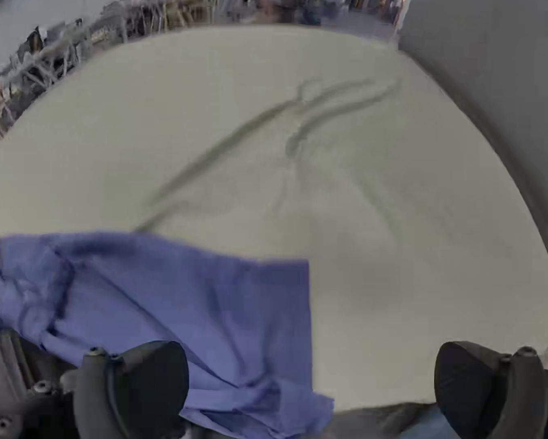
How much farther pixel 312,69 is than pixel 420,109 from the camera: 79 mm.
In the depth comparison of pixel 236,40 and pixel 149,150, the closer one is pixel 149,150.
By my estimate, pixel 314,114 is 409 mm from the camera.
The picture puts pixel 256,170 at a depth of 315 mm.
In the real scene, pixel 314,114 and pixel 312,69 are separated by 270 mm, point to point.
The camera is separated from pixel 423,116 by 458 mm.
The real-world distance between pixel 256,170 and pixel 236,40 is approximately 786 mm.
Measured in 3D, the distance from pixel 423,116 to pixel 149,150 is 603 mm.
